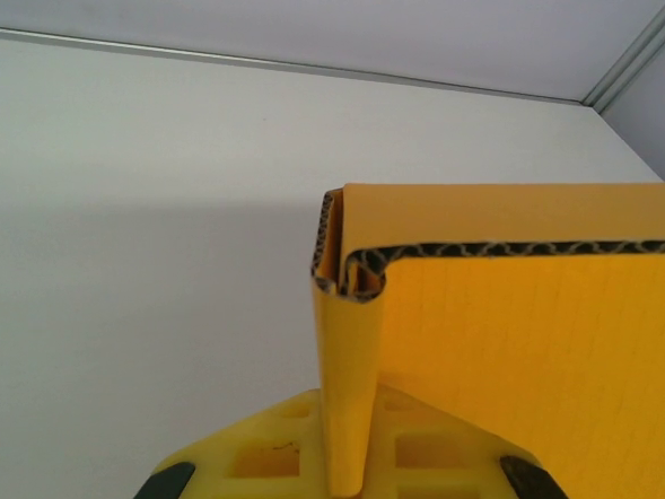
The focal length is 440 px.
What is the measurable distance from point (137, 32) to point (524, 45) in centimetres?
48.6

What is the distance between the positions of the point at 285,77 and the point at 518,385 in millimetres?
414

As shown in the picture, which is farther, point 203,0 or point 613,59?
point 613,59

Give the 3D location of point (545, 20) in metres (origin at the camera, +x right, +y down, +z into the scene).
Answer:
(0.280, -0.300, 0.574)

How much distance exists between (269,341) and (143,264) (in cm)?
9.1

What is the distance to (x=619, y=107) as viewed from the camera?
70.6cm

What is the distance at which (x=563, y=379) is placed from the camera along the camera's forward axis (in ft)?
0.37

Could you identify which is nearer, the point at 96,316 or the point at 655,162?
the point at 96,316

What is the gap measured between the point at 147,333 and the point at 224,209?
10.9 cm

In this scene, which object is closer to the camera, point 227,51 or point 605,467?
point 605,467

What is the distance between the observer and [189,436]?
222 millimetres

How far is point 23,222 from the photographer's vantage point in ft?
0.86

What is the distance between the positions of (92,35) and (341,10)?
25.0 cm

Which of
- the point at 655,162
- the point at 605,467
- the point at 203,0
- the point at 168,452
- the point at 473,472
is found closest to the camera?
the point at 473,472

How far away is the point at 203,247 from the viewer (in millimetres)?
295

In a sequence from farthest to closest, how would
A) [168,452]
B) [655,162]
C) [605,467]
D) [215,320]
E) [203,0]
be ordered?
[655,162], [203,0], [215,320], [168,452], [605,467]

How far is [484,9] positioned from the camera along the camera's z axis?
0.53m

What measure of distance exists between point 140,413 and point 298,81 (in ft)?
1.17

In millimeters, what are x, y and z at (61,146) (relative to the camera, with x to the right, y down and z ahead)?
(-190, -72, 307)

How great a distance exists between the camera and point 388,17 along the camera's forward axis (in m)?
0.50

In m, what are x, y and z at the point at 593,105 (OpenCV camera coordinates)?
(0.435, -0.240, 0.730)

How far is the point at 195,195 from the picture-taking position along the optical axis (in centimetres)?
32.0

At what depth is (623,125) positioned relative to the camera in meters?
0.70
